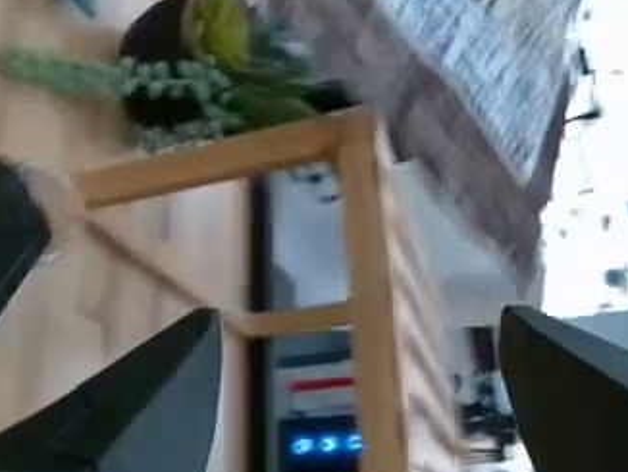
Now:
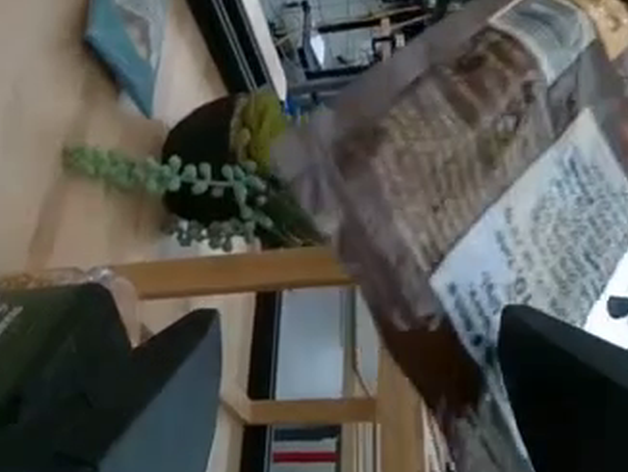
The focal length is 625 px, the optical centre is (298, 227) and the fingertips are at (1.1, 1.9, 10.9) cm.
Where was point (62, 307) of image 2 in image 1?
out of view
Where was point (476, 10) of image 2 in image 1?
out of view
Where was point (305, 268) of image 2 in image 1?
[276, 149]
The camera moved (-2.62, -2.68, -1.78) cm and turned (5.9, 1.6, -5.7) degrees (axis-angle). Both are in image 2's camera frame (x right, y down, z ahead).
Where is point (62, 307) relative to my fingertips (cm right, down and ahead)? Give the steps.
In image 1: out of view, so can't triangulate
Depth by eye ≈ 18.0 cm
Right of the camera = (x - centre x) × depth / focal length = (62 - 298) × 18.0 / 625 = -6.8 cm
Down from the camera = (y - centre y) × depth / focal length = (307 - 227) × 18.0 / 625 = 2.3 cm
Offset = (right, down, depth) - fingertips = (-6.8, 2.3, 18.0) - (1.1, 1.9, 10.9) = (-7.9, 0.4, 7.1) cm
Between the fingers? no
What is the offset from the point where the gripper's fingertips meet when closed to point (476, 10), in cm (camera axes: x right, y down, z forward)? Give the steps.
In image 1: out of view, so can't triangulate
Depth by eye ≈ 13.3 cm
Right of the camera = (x - centre x) × depth / focal length = (476 - 298) × 13.3 / 625 = 3.8 cm
Down from the camera = (y - centre y) × depth / focal length = (10 - 227) × 13.3 / 625 = -4.6 cm
Offset = (right, down, depth) - fingertips = (3.8, -4.6, 13.3) - (1.1, 1.9, 10.9) = (2.7, -6.5, 2.4) cm
Between the fingers? no
